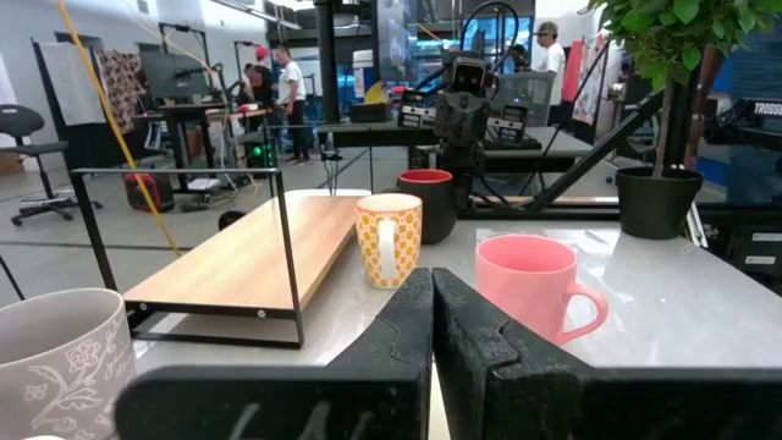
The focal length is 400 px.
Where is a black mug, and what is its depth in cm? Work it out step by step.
Pixel: (428, 183)
Opposite edges: (412, 170), (450, 230)
Size in the image = √((450 - 412)² + (230 - 170)²) = 71 px
True size ≈ 11.7 cm
Depth = focal length × true size / size in the image = 400 × 11.7 / 71 = 65.9 cm
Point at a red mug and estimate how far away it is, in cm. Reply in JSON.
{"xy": [508, 287], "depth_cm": 33.4}
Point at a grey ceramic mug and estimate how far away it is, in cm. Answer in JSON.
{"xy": [66, 348], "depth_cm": 26.2}
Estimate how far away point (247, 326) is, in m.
0.433
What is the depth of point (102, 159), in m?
3.878
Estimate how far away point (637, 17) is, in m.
0.537
